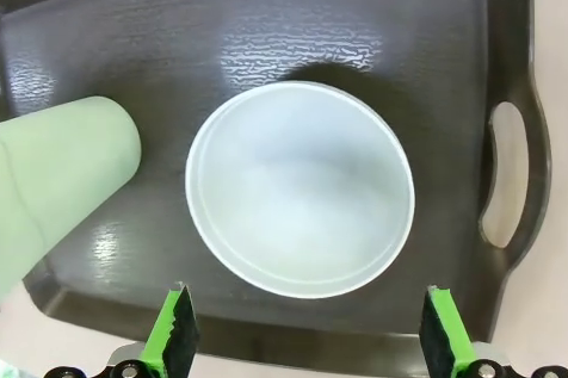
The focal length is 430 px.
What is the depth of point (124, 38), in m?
0.25
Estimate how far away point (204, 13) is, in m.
0.23
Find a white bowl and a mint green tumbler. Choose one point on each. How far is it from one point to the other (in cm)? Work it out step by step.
White bowl: pixel (300, 202), depth ≈ 25.8 cm
Mint green tumbler: pixel (23, 202), depth ≈ 16.4 cm
Difference in the image plane ≈ 12.1 cm
Depth difference = 25.8 - 16.4 = 9.4 cm
Straight-line distance = √(difference in the image plane² + depth difference²) = √(12.1² + 9.4²) = 15.3 cm
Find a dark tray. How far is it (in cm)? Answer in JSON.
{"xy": [273, 25], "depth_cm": 22.9}
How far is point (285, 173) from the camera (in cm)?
25.4
